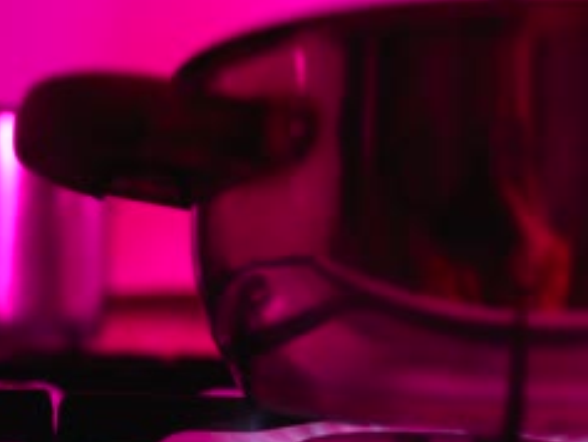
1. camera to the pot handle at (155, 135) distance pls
40.7 cm
